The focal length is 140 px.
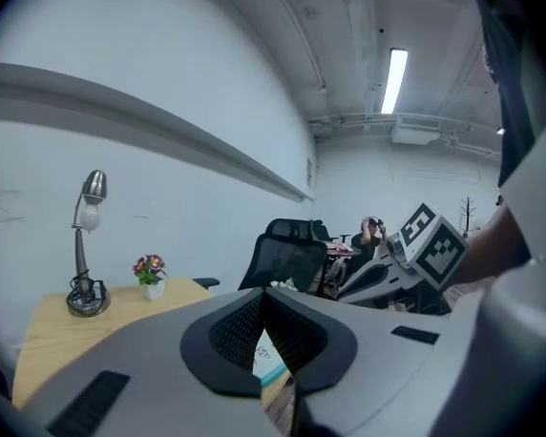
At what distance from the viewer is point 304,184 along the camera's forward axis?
2602 mm

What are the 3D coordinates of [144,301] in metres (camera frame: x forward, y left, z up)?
(0.333, 0.418, -0.279)

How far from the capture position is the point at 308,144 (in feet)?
9.068

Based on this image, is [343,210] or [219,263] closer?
[219,263]

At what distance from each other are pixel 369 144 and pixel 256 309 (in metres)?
4.084

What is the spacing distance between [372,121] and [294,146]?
2.093 metres

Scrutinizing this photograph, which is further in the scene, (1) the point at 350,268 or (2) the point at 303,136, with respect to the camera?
(2) the point at 303,136

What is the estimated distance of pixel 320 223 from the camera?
326.3cm

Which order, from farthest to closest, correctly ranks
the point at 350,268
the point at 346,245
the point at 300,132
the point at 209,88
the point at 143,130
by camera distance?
the point at 300,132, the point at 350,268, the point at 346,245, the point at 209,88, the point at 143,130

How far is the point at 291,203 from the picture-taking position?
7.876ft

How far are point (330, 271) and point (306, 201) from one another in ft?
5.020

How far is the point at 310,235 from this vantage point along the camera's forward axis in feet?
3.008

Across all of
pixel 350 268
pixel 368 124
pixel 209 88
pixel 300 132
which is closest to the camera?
pixel 209 88

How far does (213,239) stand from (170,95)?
0.923 m

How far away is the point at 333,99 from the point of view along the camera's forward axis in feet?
6.954

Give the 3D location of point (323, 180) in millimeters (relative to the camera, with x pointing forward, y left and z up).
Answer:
(3369, -1229, 915)

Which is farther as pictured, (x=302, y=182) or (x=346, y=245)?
(x=302, y=182)

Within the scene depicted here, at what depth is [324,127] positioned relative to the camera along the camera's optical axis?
9.369 ft

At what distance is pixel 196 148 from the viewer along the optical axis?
79.4cm

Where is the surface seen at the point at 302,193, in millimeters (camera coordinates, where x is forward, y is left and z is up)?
(2541, -525, 453)

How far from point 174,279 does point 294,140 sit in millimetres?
2194

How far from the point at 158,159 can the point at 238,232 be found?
82.8cm

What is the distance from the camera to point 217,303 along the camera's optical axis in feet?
0.261
